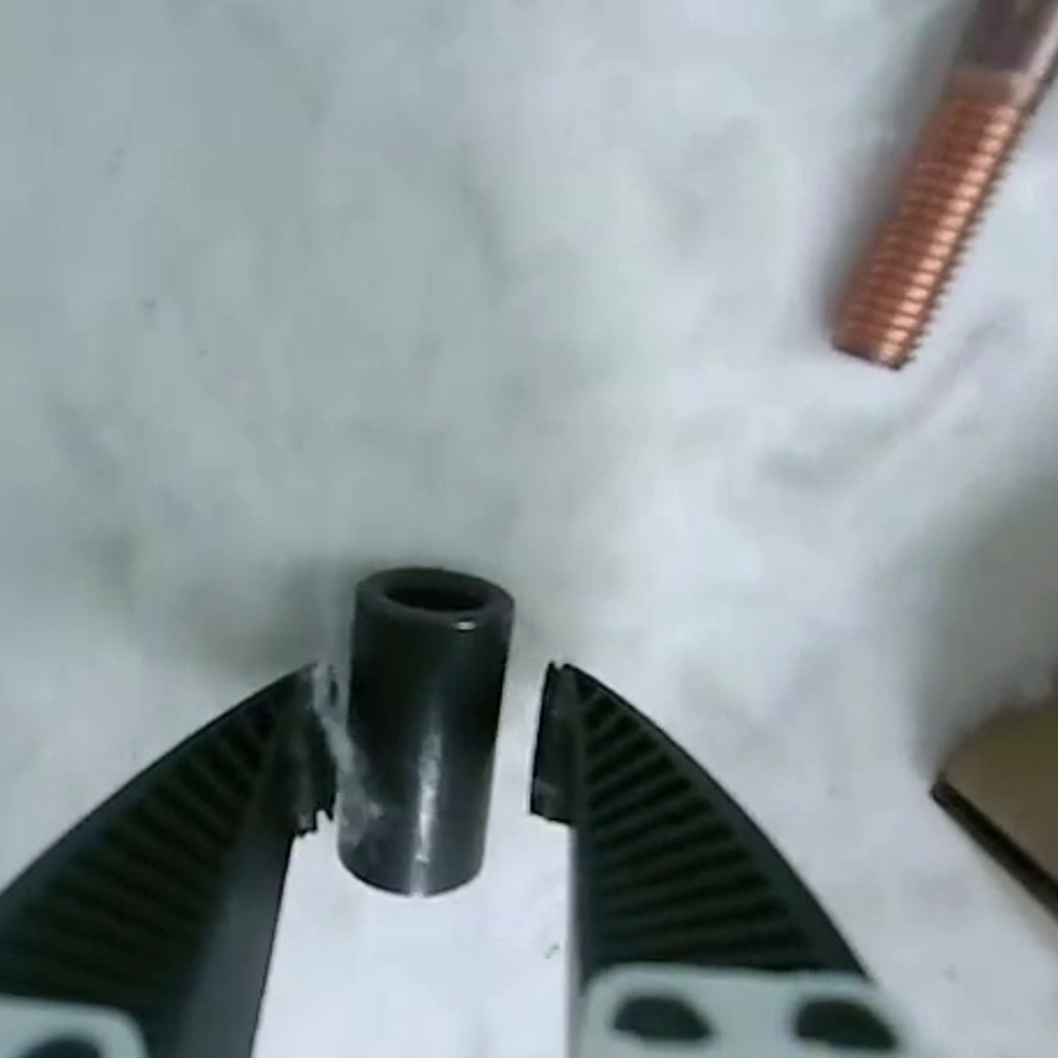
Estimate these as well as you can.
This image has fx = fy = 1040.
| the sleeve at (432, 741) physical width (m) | 0.02 |
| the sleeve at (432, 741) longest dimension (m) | 0.04 |
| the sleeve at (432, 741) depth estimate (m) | 0.12 |
